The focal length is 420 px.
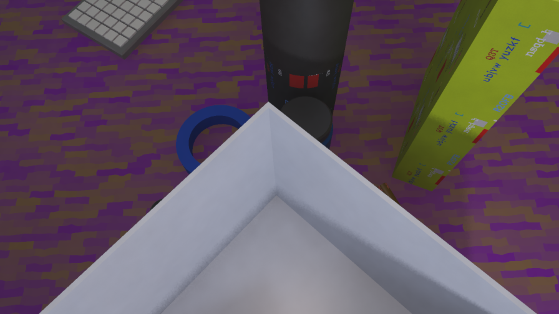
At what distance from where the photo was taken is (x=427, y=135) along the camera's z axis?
430mm

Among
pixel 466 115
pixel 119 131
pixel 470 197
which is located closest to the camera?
pixel 466 115

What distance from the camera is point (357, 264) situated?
492mm

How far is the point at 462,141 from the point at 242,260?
0.281 metres

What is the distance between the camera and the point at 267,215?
0.526m

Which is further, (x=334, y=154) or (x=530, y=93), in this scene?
(x=530, y=93)

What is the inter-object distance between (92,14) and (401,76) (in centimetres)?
48.4

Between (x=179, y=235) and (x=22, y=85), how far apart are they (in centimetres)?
42.5

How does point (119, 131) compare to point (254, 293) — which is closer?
point (254, 293)

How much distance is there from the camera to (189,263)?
17.45 inches

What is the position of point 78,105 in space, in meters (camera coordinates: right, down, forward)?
(-0.290, -0.074, 0.604)

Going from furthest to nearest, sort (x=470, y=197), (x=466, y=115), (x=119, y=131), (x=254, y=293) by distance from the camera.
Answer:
1. (x=119, y=131)
2. (x=470, y=197)
3. (x=254, y=293)
4. (x=466, y=115)

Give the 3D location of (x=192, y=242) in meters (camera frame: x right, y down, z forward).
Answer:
(-0.085, 0.084, 0.408)

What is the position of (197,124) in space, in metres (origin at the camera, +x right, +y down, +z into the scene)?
(-0.110, -0.044, 0.559)

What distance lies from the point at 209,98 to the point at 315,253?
0.873 ft

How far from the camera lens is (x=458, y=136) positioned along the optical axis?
0.411m

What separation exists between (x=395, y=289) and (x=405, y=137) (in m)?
0.198

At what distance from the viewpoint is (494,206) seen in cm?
52.8

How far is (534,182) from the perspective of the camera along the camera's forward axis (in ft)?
1.770

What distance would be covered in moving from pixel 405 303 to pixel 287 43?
1.012ft

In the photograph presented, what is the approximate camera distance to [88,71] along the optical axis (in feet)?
2.059

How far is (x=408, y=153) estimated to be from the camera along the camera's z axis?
0.476 metres

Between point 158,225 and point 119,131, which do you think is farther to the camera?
point 119,131
